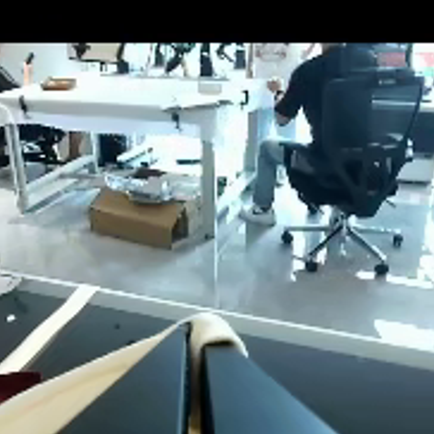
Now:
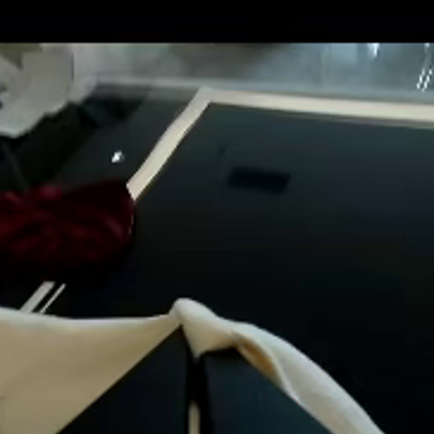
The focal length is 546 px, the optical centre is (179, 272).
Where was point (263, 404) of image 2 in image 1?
on the gripper
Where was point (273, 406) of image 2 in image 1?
on the gripper
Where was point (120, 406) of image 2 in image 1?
on the gripper
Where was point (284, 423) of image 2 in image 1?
on the gripper
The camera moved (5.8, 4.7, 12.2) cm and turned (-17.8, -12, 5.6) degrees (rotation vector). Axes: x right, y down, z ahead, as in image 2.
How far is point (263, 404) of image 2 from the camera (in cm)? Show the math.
In image 1: it moves with the camera, so can't triangulate
Depth ≈ 11.2 cm
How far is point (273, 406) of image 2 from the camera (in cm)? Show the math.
In image 1: it moves with the camera, so can't triangulate
Depth ≈ 11.1 cm
